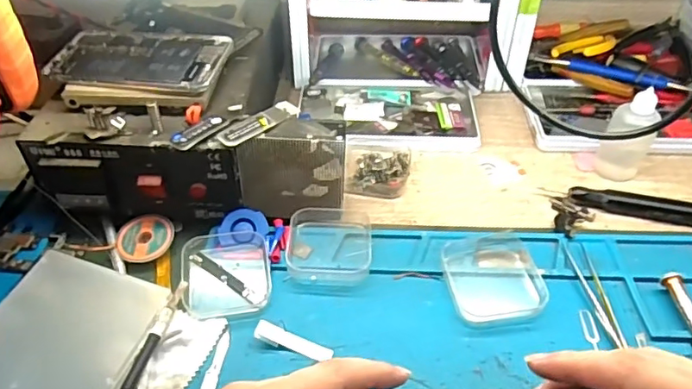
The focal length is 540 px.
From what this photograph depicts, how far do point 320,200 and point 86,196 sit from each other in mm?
183

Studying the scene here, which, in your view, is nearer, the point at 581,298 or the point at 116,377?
the point at 116,377

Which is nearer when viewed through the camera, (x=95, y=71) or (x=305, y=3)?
(x=95, y=71)

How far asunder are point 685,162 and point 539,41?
0.674ft

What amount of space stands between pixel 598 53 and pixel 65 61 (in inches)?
19.28

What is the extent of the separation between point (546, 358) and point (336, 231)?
198 mm

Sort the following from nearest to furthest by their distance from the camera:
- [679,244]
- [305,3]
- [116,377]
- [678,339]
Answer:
1. [116,377]
2. [678,339]
3. [679,244]
4. [305,3]

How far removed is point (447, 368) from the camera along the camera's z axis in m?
0.354

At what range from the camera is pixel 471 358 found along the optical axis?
1.183 feet

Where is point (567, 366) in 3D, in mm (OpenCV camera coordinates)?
(103, 80, 265)

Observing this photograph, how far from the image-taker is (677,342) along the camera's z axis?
36.7 centimetres

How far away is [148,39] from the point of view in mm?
433

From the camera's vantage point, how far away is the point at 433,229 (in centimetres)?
43.9

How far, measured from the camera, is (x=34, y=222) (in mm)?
434

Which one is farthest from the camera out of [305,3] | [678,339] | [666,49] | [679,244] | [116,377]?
[666,49]

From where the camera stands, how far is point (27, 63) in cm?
32.3

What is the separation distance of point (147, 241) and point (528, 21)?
0.400 m

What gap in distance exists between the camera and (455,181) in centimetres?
48.6

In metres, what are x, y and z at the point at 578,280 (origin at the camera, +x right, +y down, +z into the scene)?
(0.163, 0.061, 0.398)

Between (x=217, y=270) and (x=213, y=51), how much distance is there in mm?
170

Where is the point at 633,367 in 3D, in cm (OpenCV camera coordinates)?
(12.3, 7.5, 24.7)

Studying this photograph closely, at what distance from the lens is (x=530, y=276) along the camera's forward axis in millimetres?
397
